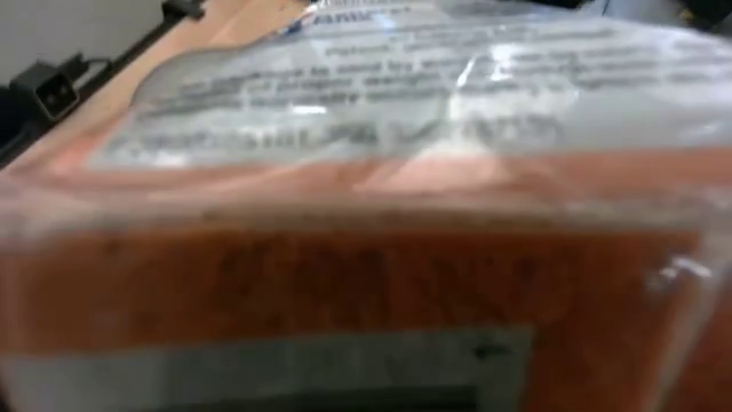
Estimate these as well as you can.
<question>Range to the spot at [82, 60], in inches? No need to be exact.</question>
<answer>Approximately 18 inches.</answer>
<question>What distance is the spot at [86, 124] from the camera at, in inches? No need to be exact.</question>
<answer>Roughly 17 inches from the viewpoint.</answer>
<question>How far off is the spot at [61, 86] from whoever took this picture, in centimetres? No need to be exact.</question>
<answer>42 centimetres from the camera.</answer>
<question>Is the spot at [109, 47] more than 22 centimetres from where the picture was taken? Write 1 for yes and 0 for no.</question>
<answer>1</answer>
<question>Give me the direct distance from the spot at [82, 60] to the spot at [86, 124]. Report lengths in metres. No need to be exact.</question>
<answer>Estimated: 0.10 metres.</answer>
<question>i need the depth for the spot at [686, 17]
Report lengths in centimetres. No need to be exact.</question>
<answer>Looks like 44 centimetres.</answer>
